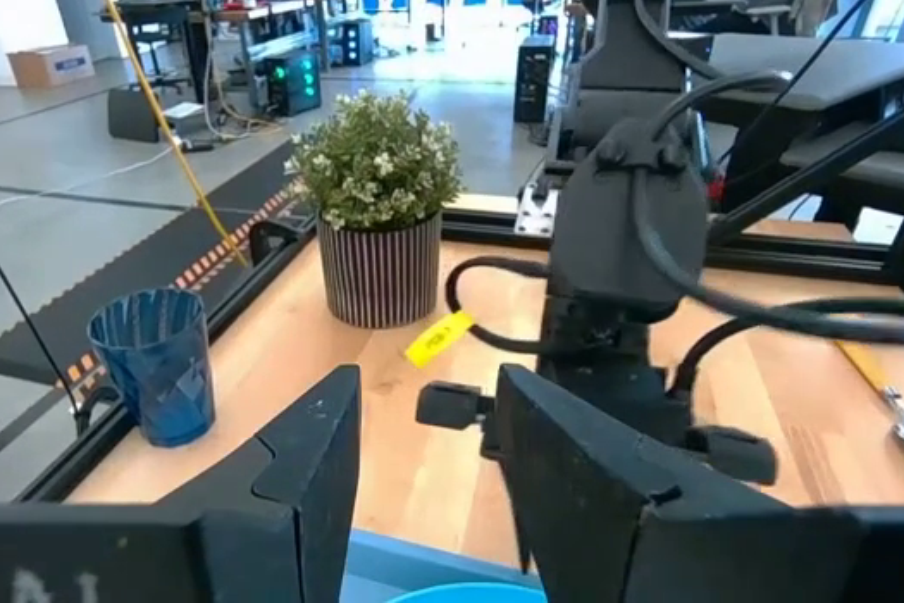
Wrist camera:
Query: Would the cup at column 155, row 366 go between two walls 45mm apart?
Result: no
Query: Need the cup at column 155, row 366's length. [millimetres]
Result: At full length, the cup at column 155, row 366 measures close to 131mm.
